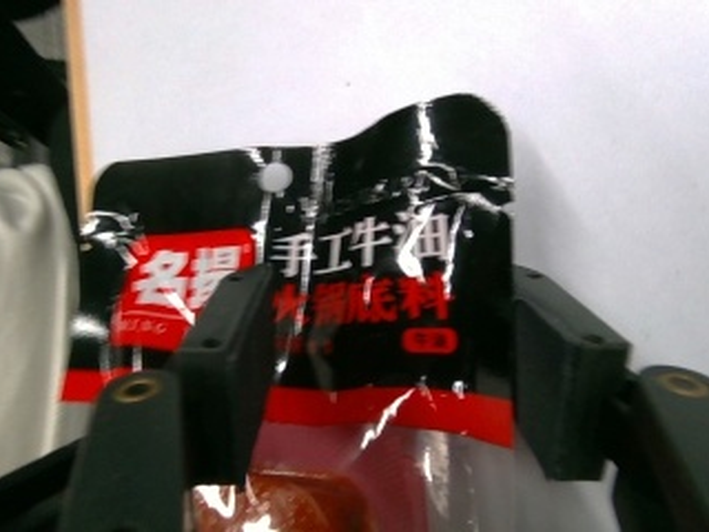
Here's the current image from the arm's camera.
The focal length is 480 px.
Q1. What's the camera's distance to the packet at pixel <393, 267>?
A1. About 9.0 centimeters

Q2. What's the distance to the spot at pixel <14, 91> from the camera position?
A2. About 42.9 centimeters

Q3. How far is the spot at pixel <333, 218> from where the picture was taken?
A3. About 10.2 centimeters

Q4. distance the spot at pixel <623, 293> and the packet at pixel <393, 267>
A4. About 5.5 centimeters

Q5. Is the distance from the camera to the spot at pixel <623, 293> greater than the distance to the spot at pixel <417, 426>? Reply YES or NO.
A5. YES

